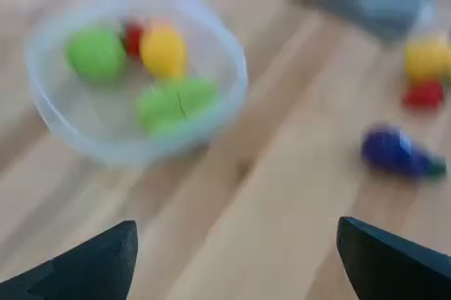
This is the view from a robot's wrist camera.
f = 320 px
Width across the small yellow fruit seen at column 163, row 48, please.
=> 1.5 inches.
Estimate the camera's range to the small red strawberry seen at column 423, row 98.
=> 12.0 inches.
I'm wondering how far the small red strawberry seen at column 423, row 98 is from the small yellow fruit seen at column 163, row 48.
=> 10.0 inches.
